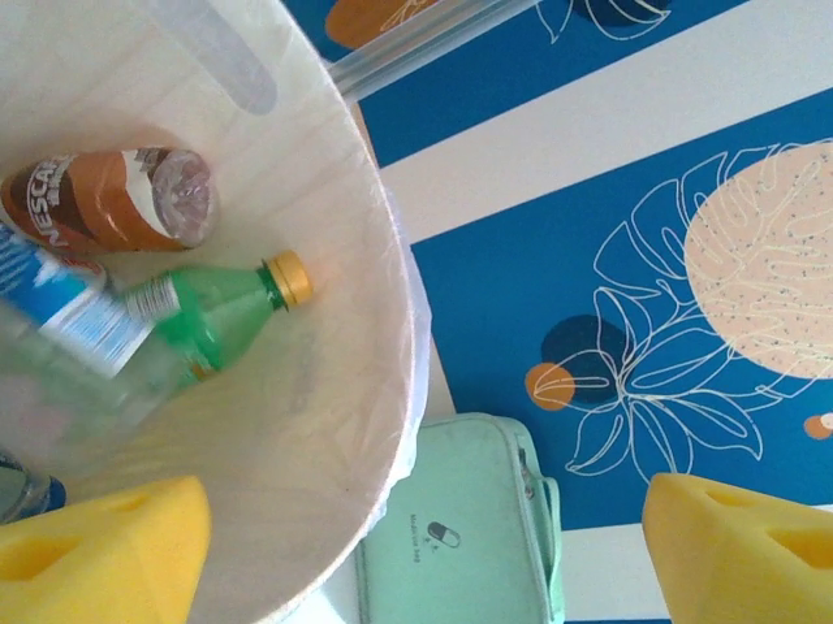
Determine whether the brown-labelled bottle located at [111, 198] is down or up from the yellow cap located at [215, 313] in the image.
up
What's the sideways direction that gets the gripper clear of the brown-labelled bottle located at [111, 198]?
right
In the frame, are the gripper jaws left or right of the yellow cap located at [215, 313]?
right
